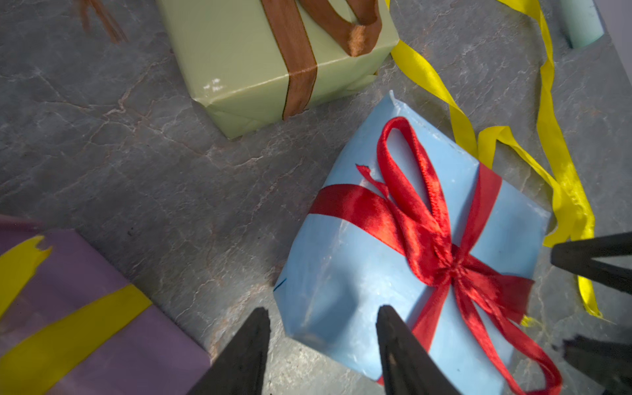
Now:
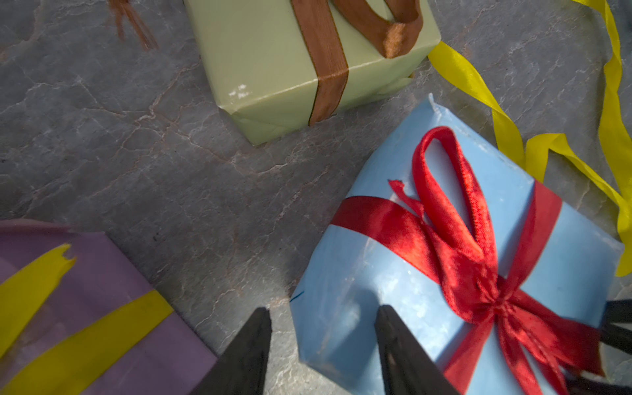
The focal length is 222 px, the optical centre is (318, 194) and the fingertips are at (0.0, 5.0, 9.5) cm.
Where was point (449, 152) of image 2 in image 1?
[407, 139]
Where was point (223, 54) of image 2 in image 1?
[197, 50]
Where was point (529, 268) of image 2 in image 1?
[477, 236]
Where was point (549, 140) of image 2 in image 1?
[497, 132]
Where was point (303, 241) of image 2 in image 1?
[281, 230]
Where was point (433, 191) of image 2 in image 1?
[395, 173]
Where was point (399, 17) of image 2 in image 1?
[361, 20]
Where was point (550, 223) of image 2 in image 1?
[492, 198]
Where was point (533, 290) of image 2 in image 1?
[479, 254]
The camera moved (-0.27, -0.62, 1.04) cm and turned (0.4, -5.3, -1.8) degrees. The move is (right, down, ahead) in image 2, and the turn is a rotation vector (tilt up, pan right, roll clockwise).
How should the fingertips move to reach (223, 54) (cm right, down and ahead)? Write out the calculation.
Match in image 1: (197, 50)
Lens distortion: small
Corrected for the turn = (197, 50) rotated by (-0.4, 5.3, 1.8) degrees = (227, 55)
Disparity in x = 227 - 223 = 4 px, too small to triangulate
Depth ≈ 11.2 cm
Right of the camera ≈ -4.8 cm
Down from the camera ≈ -6.6 cm
From the fingertips = (right, down, depth) - fingertips = (-4.8, -6.6, 11.2) - (0.0, 5.0, 9.5) = (-4.8, -11.6, 1.7) cm
Between the fingers? no
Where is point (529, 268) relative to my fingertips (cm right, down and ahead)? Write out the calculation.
Match in image 1: (477, 236)
Lens distortion: small
Corrected for the turn = (477, 236) rotated by (-0.4, 5.3, 1.8) degrees = (509, 247)
Disparity in y = 247 - 268 = -21 px
Pixels from centre = 247 - 194 = 53 px
Depth = (focal length * move down - pixels from centre * move ahead) / disparity = (222 * (-0.62) - 53 * 1.04) / (-21) = (-137.64 - 55.12) / (-21) = -192.76 / (-21) = 9.2 cm
Right of the camera ≈ 8.8 cm
Down from the camera ≈ 2.9 cm
From the fingertips = (right, down, depth) - fingertips = (8.8, 2.9, 9.2) - (0.0, 5.0, 9.5) = (8.8, -2.1, -0.3) cm
Between the fingers? no
